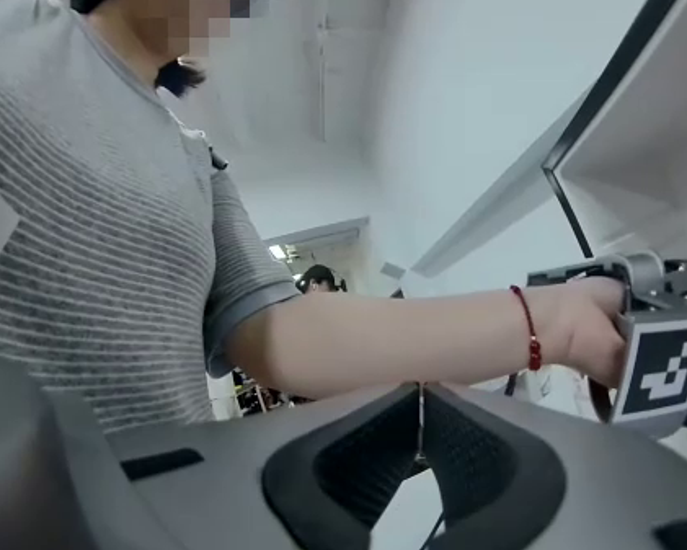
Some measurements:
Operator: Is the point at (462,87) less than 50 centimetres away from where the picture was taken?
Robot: No.
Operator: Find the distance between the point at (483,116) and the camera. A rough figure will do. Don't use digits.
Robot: Eighty centimetres.
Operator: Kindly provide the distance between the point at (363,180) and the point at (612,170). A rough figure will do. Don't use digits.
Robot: Two hundred eighty-one centimetres.
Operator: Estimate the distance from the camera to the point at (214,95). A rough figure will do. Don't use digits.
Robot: Two hundred eleven centimetres.
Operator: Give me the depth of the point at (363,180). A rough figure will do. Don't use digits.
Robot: Two hundred eighty-two centimetres.
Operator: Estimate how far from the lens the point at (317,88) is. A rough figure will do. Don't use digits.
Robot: Two hundred seventeen centimetres.
